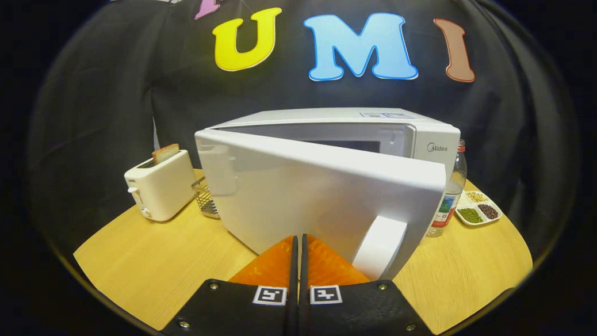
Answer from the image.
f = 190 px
What's the depth of the point at column 238, row 72 in this frame? 581mm
Guess how far the point at column 322, row 273 is from the lens. 93mm
At what distance from the camera does the point at column 396, row 133 appear? 200mm
How far off is the point at column 190, row 144 from whoever took this picture? 756mm
please estimate depth for the point at column 306, row 225 156mm
What's the distance from my viewpoint to the point at column 224, row 289? 65mm
For this image, determine the depth of the point at column 173, row 229. 379mm
